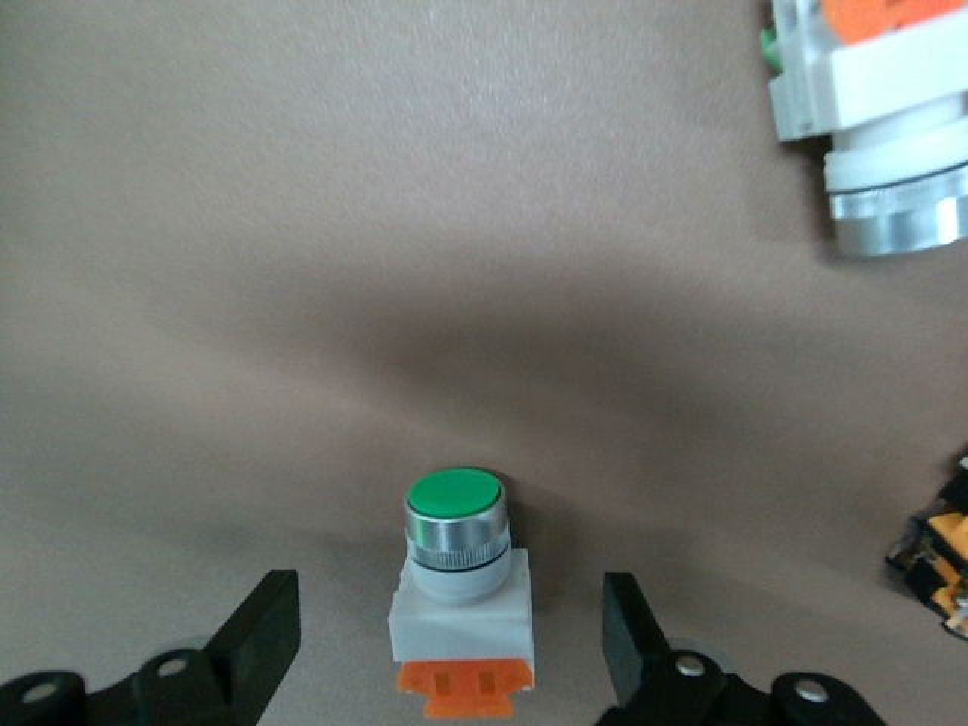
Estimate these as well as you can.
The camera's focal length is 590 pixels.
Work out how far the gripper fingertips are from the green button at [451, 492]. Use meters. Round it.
0.03 m.

